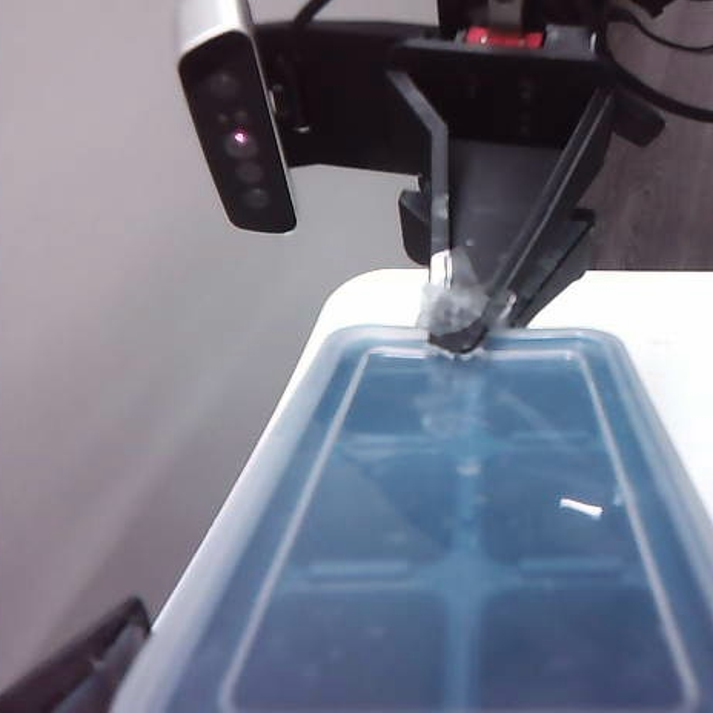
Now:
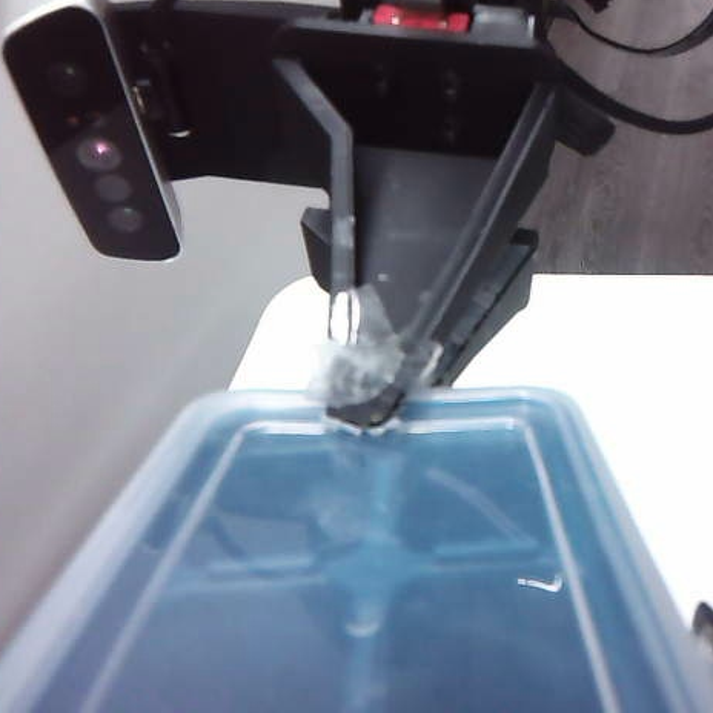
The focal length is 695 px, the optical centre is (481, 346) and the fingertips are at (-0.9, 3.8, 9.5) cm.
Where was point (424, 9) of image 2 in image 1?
[507, 30]
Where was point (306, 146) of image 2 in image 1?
[406, 140]
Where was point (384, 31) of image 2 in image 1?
[475, 48]
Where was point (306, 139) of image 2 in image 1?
[408, 134]
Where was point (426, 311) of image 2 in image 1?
[504, 268]
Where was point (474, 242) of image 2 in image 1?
[542, 215]
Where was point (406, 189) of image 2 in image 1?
[488, 174]
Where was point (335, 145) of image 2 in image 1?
[435, 138]
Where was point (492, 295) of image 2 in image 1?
[555, 261]
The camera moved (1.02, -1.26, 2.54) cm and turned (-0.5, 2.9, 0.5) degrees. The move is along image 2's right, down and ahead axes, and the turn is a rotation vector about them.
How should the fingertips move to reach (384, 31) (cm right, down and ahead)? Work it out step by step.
Same point in image 1: (475, 48)
Lens distortion: small
With the camera's turn undone = (475, 48) rotated by (0.5, -2.9, -0.5) degrees = (437, 40)
Shift in x = 437 - 384 = 53 px
Pixels from centre = 437 - 481 = -44 px
Depth = (focal length · move right - pixels from centre · move ahead) / shift = (695 · 1.02 - (-44) · 2.54) / 53 = (708.9 - (-111.76)) / 53 = 820.66 / 53 = 15.5 cm
Right of the camera = (x - centre x) · depth / focal length = (384 - 481) · 15.5 / 695 = -2.2 cm
Down from the camera = (y - centre y) · depth / focal length = (31 - 346) · 15.5 / 695 = -7.0 cm
Offset = (right, down, depth) - fingertips = (-2.2, -7.0, 15.5) - (-0.9, 3.8, 9.5) = (-1.3, -10.8, 6.0) cm
Between the fingers? no
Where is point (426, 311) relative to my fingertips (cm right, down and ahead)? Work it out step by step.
Same point in image 1: (504, 268)
Lens distortion: small
With the camera's turn undone = (504, 268) rotated by (0.5, -2.9, -0.5) degrees = (468, 262)
Shift in y = 262 - 311 = -49 px
Pixels from centre = 262 - 346 = -84 px
Depth = (focal length · move down - pixels from centre · move ahead) / shift = (695 · (-1.26) - (-84) · 2.54) / (-49) = (-875.7 - (-213.36)) / (-49) = -662.34 / (-49) = 13.5 cm
Right of the camera = (x - centre x) · depth / focal length = (426 - 481) · 13.5 / 695 = -1.1 cm
Down from the camera = (y - centre y) · depth / focal length = (311 - 346) · 13.5 / 695 = -0.7 cm
Offset = (right, down, depth) - fingertips = (-1.1, -0.7, 13.5) - (-0.9, 3.8, 9.5) = (-0.2, -4.5, 4.0) cm
Between the fingers? no
